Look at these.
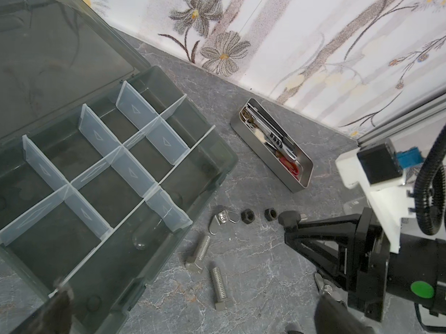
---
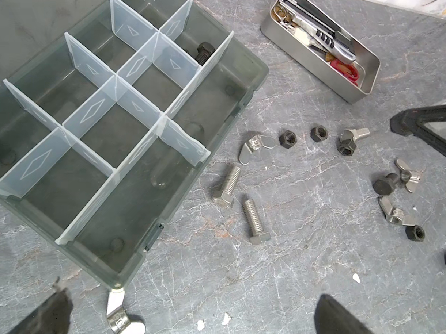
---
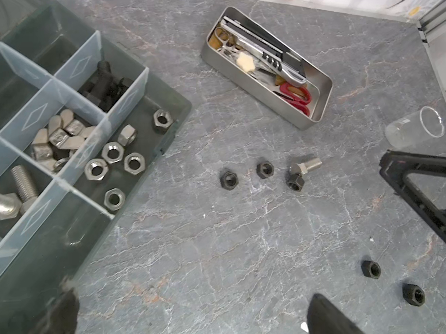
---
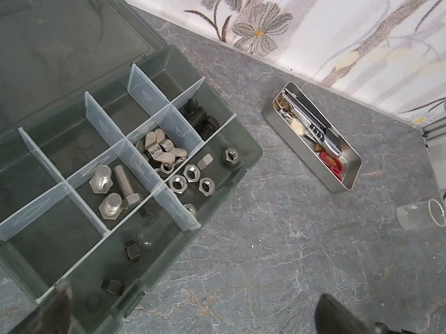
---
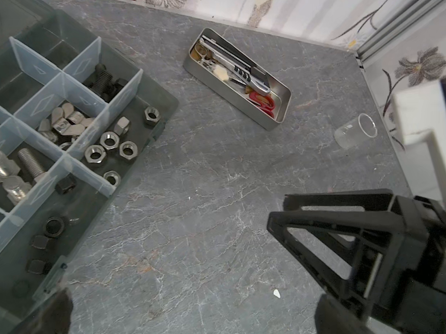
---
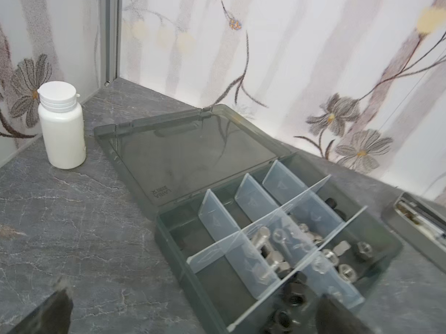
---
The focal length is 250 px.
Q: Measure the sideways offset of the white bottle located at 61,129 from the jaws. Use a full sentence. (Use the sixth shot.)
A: To line the gripper up with the white bottle located at 61,129, it needs to move 0.159 m to the left.
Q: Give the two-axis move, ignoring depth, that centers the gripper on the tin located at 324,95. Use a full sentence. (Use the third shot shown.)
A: To aim the arm at the tin located at 324,95, jog it 0.211 m to the right and 0.006 m up.
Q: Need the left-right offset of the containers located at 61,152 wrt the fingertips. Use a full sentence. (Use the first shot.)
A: The lateral offset of the containers located at 61,152 from the gripper fingertips is 0.162 m to the left.
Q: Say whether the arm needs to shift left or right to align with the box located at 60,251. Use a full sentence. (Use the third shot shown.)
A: To center on the box located at 60,251, the arm must translate left.
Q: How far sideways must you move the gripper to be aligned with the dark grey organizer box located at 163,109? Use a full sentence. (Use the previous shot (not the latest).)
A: Taken left-right from the claw, the dark grey organizer box located at 163,109 is located 0.038 m to the left.
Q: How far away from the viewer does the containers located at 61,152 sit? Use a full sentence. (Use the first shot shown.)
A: The distance between the camera and the containers located at 61,152 comes out to 0.308 m.
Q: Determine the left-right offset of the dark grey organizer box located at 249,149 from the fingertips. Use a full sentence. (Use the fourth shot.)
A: Measured sideways from the fingers, the position of the dark grey organizer box located at 249,149 is 0.088 m to the right.
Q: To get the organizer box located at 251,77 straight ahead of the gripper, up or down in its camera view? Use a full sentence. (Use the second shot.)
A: To aim directly at the organizer box located at 251,77, the end effector must shift, in its own camera frame, up.
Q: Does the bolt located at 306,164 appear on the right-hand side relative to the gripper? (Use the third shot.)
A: Yes.
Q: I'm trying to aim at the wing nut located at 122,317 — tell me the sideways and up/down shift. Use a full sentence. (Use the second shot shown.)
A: The end effector points straight at the wing nut located at 122,317 after shifting 0.064 m to the left and 0.139 m down.
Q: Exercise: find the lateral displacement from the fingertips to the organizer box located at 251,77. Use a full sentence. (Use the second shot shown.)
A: Measured left/right from the fingertips, the organizer box located at 251,77 sits 0.086 m to the right.
